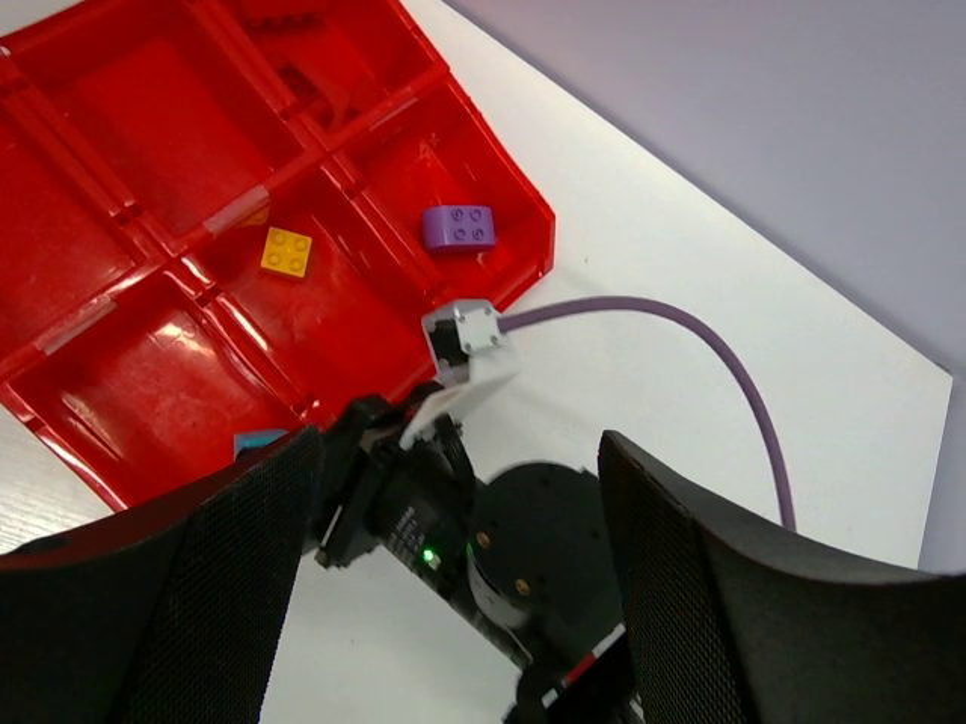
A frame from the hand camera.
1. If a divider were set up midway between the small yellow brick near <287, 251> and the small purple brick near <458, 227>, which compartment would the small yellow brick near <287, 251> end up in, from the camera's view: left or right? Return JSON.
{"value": "left"}
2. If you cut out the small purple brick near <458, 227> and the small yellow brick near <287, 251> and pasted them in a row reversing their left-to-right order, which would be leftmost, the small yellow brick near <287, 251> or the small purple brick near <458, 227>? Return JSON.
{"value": "the small purple brick"}
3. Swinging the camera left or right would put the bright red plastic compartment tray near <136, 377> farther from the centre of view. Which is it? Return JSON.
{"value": "right"}
